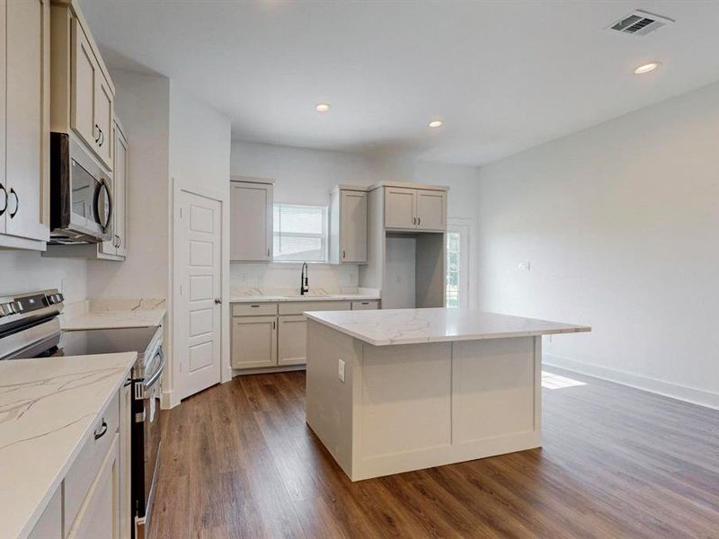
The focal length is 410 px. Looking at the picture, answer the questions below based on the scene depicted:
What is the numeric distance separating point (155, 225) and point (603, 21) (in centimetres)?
379

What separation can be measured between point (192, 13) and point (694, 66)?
395 centimetres

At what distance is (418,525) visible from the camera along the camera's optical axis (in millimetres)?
2002

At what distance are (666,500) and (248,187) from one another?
466cm

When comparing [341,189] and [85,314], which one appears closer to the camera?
[85,314]

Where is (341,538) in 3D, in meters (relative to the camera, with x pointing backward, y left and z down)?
(-1.91, 0.08, 1.25)

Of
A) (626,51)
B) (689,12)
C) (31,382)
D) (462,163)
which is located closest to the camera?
(31,382)

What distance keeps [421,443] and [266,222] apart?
3352 millimetres

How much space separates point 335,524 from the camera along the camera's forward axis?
79.2 inches

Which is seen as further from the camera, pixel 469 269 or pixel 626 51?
pixel 469 269

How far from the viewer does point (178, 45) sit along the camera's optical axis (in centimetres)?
310

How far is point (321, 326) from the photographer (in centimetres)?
299

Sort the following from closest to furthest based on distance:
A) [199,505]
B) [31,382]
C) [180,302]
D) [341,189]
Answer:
1. [31,382]
2. [199,505]
3. [180,302]
4. [341,189]

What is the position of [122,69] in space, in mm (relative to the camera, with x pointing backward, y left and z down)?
(-3509, 2015, -1703)

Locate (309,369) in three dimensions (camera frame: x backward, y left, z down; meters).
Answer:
(-3.24, 0.39, 0.79)

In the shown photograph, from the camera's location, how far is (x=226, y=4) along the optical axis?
2.61 metres

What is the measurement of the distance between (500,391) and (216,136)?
3.67 m

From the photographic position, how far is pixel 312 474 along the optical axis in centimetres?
249

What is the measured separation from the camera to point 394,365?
98.7 inches

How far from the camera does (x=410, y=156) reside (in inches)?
243

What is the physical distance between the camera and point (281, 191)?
549cm

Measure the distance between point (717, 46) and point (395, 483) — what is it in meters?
3.94

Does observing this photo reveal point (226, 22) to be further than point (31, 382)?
Yes
